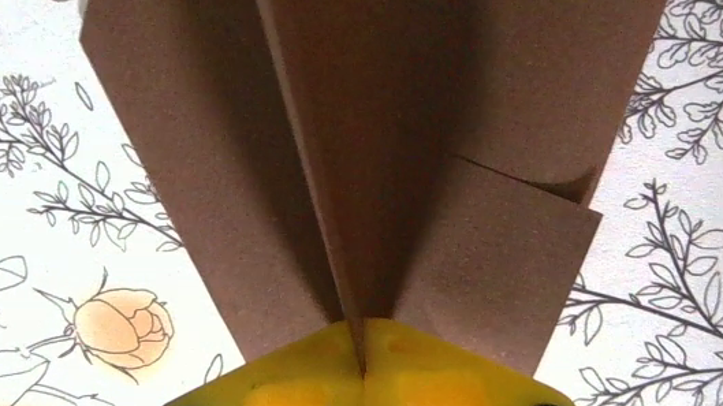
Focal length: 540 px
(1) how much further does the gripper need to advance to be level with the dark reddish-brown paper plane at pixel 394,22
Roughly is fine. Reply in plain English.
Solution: I'd say 2 centimeters.
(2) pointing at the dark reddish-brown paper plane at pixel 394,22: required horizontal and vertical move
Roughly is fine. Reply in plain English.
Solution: The move is 1 centimeter to the right and 5 centimeters up.
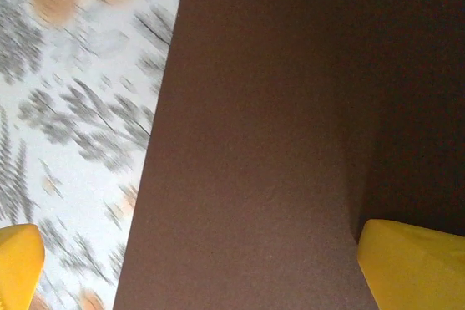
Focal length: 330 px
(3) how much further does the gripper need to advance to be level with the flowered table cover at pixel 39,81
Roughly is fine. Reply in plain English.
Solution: I'd say 9 centimeters.
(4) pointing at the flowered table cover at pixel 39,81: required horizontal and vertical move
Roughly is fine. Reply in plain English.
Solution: The move is 8 centimeters to the left and 2 centimeters up.
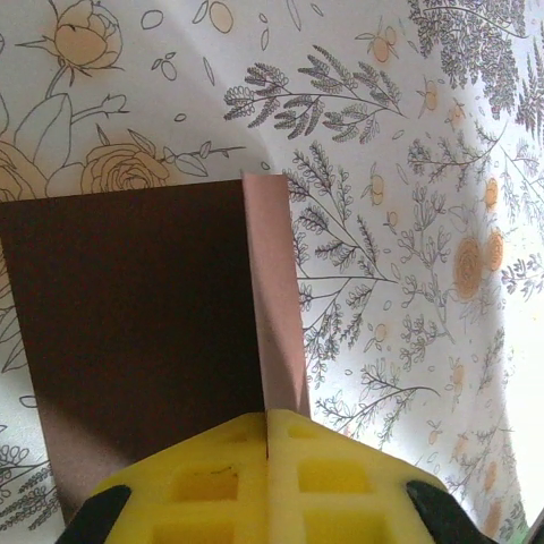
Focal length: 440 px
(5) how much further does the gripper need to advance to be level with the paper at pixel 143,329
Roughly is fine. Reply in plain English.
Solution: I'd say 3 centimeters.
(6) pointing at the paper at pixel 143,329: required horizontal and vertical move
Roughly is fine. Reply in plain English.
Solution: The move is 3 centimeters to the left and 0 centimeters up.
